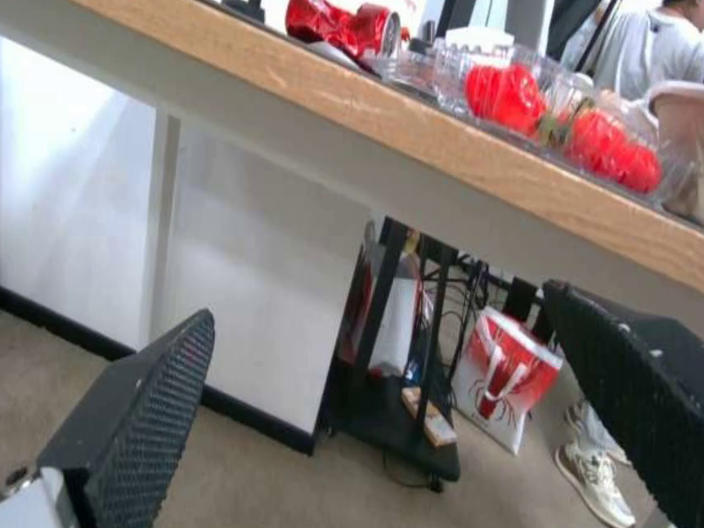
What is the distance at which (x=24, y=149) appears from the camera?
0.94 m

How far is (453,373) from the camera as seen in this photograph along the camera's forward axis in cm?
150.1

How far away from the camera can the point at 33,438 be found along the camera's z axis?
2.664 ft

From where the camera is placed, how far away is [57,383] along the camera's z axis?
93.8cm

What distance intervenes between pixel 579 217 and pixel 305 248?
0.76 m

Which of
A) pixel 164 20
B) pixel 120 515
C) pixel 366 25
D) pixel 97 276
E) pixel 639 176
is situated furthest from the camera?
pixel 97 276

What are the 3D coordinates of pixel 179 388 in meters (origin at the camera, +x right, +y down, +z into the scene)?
(-0.039, 0.021, 0.089)

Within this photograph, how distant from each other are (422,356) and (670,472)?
146.3 centimetres

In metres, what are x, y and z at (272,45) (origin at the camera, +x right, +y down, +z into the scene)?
(-0.040, -0.083, 0.204)

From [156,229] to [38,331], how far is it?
507 millimetres

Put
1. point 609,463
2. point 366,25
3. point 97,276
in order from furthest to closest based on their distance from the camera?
point 609,463
point 97,276
point 366,25

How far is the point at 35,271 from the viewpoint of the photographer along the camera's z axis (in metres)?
1.01

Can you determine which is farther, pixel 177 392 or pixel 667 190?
pixel 667 190

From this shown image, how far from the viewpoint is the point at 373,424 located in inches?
44.16

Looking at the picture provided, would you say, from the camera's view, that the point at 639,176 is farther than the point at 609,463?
No

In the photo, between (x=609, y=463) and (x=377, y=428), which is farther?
(x=609, y=463)

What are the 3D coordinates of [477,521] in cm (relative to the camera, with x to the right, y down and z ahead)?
(34.9, 54.0, 110.0)

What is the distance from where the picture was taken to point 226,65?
0.21m

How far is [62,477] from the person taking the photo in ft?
0.20

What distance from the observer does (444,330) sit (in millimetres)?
1834

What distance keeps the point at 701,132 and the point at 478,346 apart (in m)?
1.20

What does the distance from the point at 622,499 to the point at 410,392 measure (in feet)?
2.63

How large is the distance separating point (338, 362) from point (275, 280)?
0.41 m
